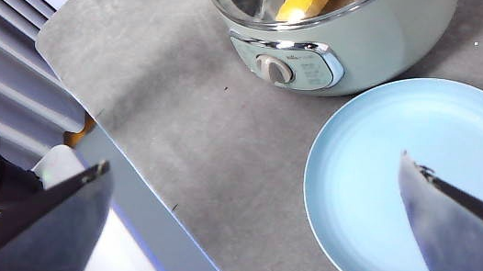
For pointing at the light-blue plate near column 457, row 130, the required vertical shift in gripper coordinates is down.
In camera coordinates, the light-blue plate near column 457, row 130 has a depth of 0.38 metres.
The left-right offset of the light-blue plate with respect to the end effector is 0.18 metres right.
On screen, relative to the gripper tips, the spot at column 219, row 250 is lower.
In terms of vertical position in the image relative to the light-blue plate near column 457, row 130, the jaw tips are further down.
